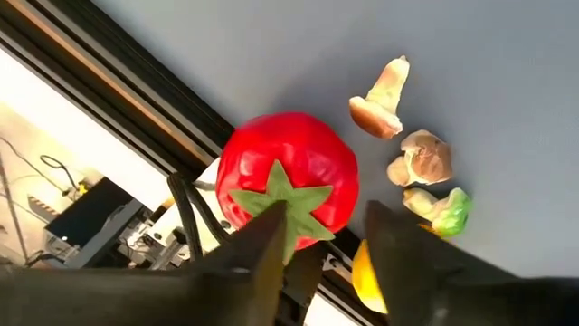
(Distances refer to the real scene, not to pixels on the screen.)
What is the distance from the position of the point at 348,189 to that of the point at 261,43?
0.287 feet

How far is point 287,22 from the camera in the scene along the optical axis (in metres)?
0.140

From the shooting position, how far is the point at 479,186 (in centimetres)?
15.9

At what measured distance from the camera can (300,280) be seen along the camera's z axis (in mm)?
175

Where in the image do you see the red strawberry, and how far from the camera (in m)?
[289,179], 0.124 m

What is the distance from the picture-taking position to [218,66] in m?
0.170

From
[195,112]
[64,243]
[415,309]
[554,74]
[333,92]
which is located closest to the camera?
[415,309]

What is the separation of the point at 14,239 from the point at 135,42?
388.6 centimetres

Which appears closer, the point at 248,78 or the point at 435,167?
the point at 435,167

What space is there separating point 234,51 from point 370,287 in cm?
15.8

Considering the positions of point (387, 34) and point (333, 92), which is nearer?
point (387, 34)

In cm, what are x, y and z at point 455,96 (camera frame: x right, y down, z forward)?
(7.5, -3.2, 13.5)

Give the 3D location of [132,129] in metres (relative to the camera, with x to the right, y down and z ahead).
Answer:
(-0.117, -0.027, 0.213)

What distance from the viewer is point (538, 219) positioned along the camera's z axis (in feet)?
0.522

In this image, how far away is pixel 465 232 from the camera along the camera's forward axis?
0.183 m

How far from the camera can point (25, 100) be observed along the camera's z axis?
0.841 feet

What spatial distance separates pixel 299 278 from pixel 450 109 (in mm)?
124

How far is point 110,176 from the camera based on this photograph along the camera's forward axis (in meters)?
0.297
